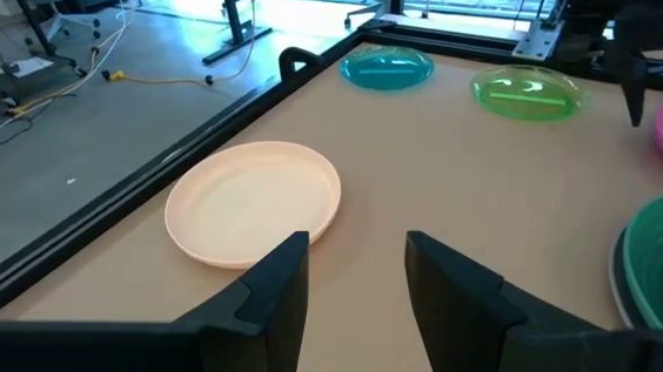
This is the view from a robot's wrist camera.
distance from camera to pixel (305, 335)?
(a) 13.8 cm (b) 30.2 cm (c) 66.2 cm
b

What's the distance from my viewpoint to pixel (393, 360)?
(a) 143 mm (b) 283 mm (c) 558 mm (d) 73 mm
b

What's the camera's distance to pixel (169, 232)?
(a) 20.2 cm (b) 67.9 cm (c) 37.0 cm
c

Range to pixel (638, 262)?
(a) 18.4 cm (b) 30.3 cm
b

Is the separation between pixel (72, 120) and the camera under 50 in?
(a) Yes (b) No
b

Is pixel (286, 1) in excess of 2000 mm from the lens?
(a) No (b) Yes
b

